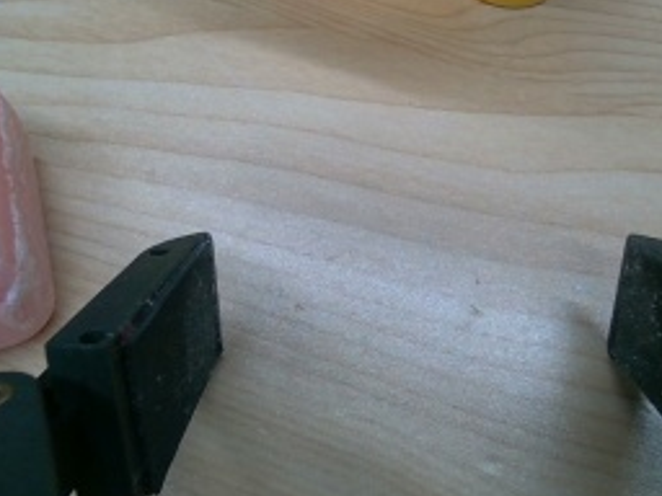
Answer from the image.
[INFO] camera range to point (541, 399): 9.7 centimeters.
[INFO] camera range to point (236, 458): 9.6 centimeters.
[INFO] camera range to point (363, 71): 13.6 centimeters.
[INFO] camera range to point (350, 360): 10.3 centimeters.
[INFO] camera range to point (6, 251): 9.2 centimeters.
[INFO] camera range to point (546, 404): 9.7 centimeters.
